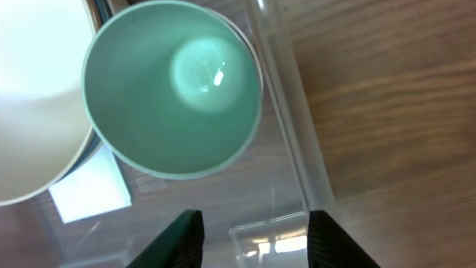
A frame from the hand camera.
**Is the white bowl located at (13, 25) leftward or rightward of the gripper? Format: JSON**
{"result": "left"}

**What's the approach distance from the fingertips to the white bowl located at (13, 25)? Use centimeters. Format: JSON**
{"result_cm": 16.3}

